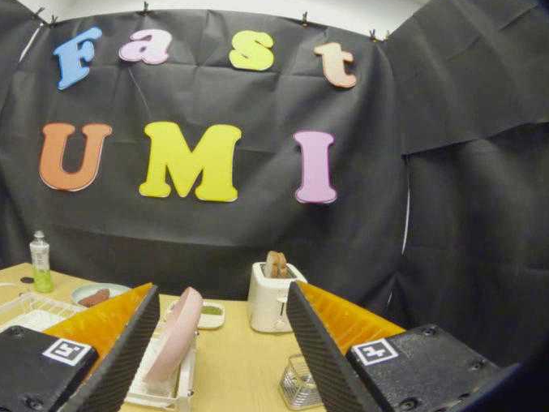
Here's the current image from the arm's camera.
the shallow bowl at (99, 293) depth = 0.601 m
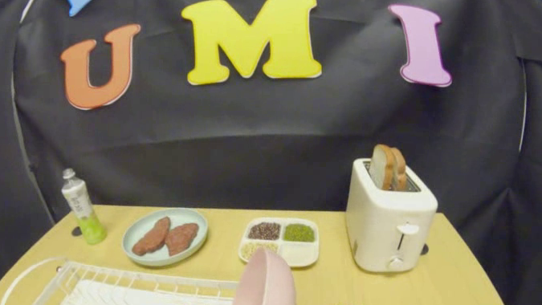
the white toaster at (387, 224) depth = 0.377 m
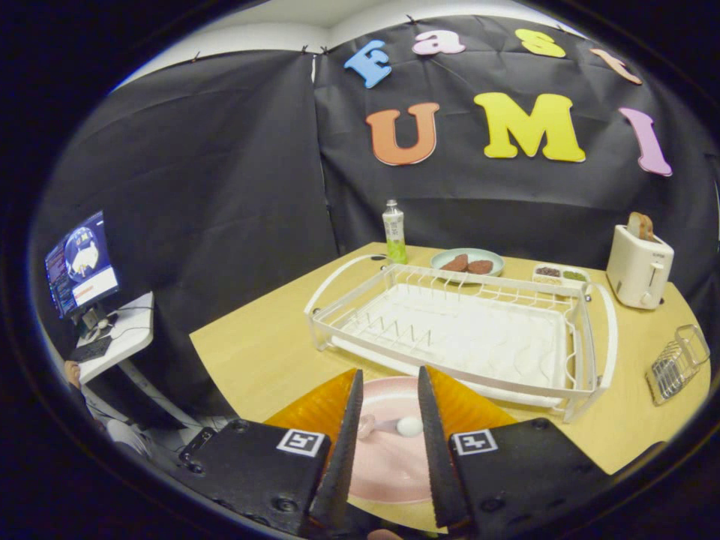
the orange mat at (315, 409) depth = 0.093 m
